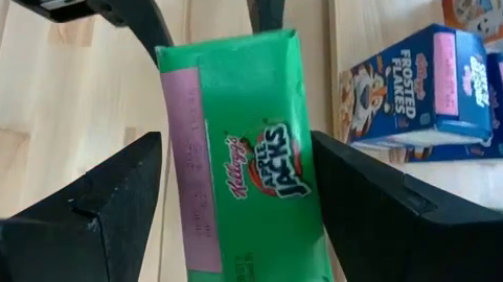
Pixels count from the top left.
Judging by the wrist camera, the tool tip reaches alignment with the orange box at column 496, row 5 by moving up.
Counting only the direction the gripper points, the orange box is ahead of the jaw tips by 23 cm.
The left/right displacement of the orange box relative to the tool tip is 26 cm to the right.
